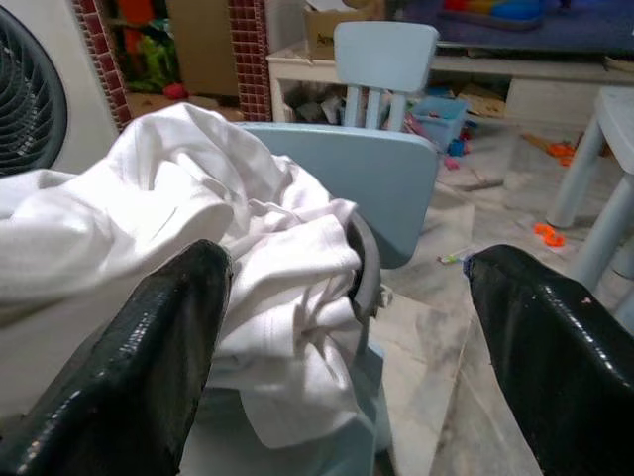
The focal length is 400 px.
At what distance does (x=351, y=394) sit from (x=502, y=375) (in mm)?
194

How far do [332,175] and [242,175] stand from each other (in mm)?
170

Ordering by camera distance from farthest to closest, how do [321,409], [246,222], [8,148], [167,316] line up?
[8,148]
[246,222]
[321,409]
[167,316]

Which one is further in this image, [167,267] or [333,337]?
[333,337]

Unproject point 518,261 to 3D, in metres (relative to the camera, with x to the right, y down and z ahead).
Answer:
(0.043, 0.006, 0.086)

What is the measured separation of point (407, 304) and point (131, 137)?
0.98 metres

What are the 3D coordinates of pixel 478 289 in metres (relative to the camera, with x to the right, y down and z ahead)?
(0.040, 0.013, 0.100)

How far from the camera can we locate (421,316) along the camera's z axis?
3.629ft

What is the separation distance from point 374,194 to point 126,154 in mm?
313

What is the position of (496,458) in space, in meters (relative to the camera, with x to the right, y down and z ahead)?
(0.367, 0.456, 0.815)

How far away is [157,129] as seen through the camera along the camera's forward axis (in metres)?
0.30

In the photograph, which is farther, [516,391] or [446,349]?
[446,349]

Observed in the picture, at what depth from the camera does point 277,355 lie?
0.25 meters

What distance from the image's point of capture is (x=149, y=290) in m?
0.07

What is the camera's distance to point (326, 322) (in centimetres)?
26.8

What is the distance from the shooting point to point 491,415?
884 millimetres

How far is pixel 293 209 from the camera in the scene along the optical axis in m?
0.37

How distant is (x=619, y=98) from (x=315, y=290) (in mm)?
1259

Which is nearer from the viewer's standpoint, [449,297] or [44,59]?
[44,59]

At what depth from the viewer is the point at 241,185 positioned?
1.154 feet

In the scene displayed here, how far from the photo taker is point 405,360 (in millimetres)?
998

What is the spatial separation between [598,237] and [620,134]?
25.0 cm

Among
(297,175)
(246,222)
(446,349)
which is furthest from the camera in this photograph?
(446,349)
